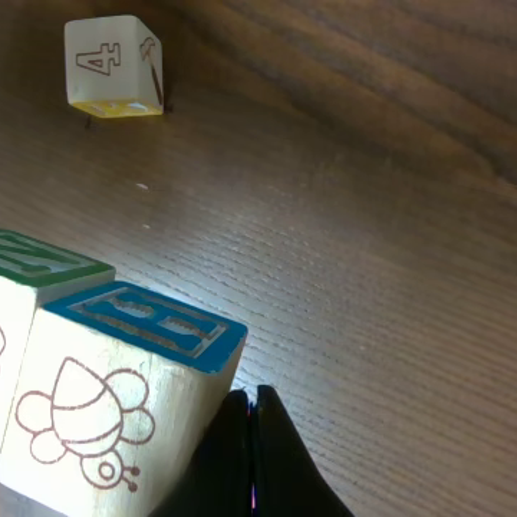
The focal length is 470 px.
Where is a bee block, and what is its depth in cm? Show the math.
Pixel: (132, 354)
Opposite edges: (21, 373), (201, 433)
Size in pixels = √((201 - 21)² + (433 - 373)²) = 190 px
Physical size ≈ 3.2 cm
Distance from the camera = focal length × physical size / size in pixels = 470 × 3.2 / 190 = 7.9 cm
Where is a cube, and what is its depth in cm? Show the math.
Pixel: (112, 48)
Opposite edges: (66, 68), (162, 64)
Size in pixels = √((162 - 66)² + (68 - 64)²) = 96 px
Physical size ≈ 3.7 cm
Distance from the camera = focal length × physical size / size in pixels = 470 × 3.7 / 96 = 18.1 cm
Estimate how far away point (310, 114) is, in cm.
18.9
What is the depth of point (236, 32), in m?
0.191
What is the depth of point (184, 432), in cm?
7.3
